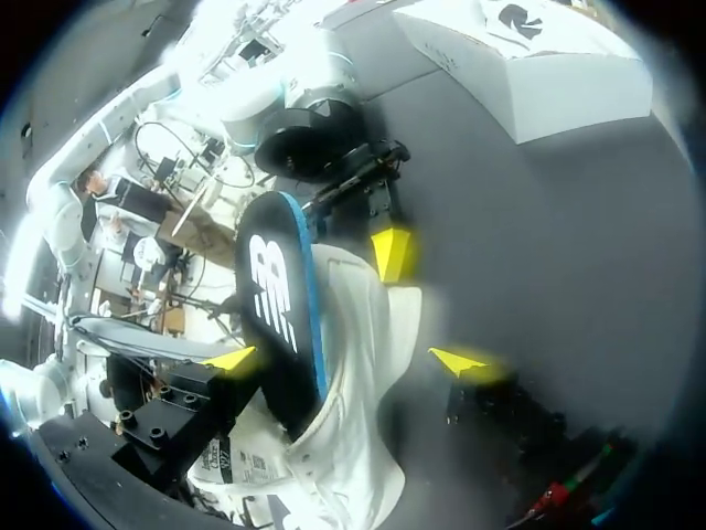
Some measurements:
(1) If I'm looking through this camera, how far away is the point at <356, 88>? Measure in millimetres.
Solution: 207
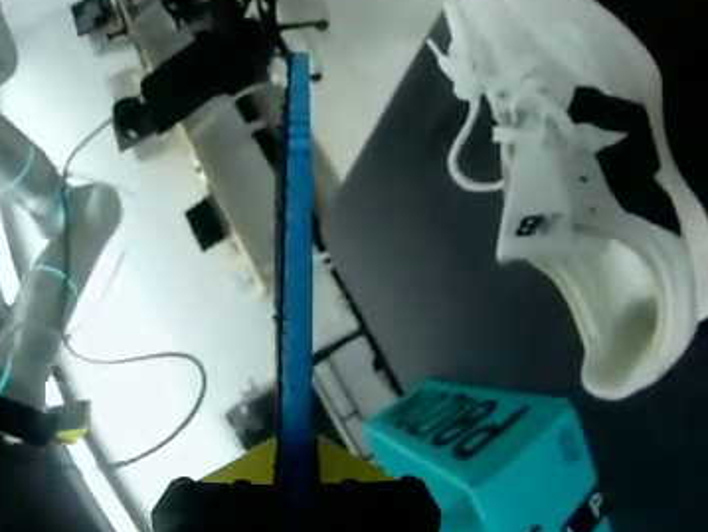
(2) If I'm looking through this camera, how far away is the point at <149, 8>? Measure in millimetres.
Solution: 2974
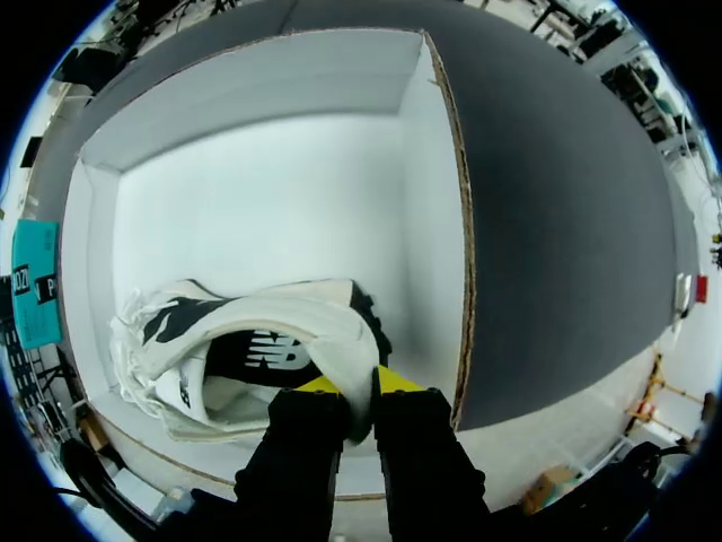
(3) If I'm looking through this camera, how far away is the point at <334, 111>? Measure in millimetres.
Solution: 182
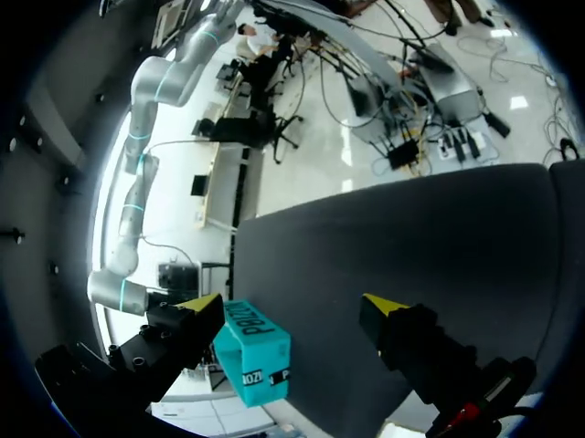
(4) If I'm looking through this camera, how far away is the point at <323, 126>? Measure in millimetres.
Solution: 1728
